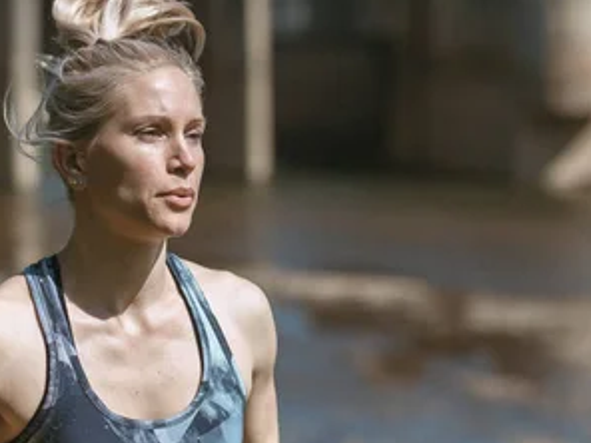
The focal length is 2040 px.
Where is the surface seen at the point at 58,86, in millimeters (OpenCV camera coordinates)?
(-417, -238, 3598)

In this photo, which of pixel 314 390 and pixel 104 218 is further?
pixel 314 390

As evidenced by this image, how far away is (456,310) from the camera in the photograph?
21488 millimetres

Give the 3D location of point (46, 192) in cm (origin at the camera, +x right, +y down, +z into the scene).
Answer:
(-406, -47, 3327)

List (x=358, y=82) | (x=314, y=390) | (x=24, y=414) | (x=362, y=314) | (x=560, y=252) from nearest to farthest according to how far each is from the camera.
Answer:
1. (x=24, y=414)
2. (x=314, y=390)
3. (x=362, y=314)
4. (x=560, y=252)
5. (x=358, y=82)

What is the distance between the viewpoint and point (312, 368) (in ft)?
58.8

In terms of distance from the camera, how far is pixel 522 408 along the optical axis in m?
16.1

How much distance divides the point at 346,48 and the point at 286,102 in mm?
1547

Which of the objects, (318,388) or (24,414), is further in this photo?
(318,388)

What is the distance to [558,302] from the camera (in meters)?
21.9

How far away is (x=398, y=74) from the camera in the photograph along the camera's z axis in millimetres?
37377

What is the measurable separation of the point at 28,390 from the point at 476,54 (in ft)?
106

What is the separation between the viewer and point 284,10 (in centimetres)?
5054

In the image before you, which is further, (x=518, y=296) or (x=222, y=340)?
(x=518, y=296)

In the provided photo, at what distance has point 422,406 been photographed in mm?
16190

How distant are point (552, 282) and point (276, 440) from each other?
19758mm

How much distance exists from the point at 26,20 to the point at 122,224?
29399 millimetres

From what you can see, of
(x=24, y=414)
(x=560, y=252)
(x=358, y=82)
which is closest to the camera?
(x=24, y=414)

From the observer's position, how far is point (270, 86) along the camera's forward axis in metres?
36.6

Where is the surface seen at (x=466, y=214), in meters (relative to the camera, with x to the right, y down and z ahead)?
(2.51, -0.10, 30.13)

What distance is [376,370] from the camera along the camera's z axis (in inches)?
704

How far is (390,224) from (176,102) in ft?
84.2

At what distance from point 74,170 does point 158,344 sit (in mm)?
344
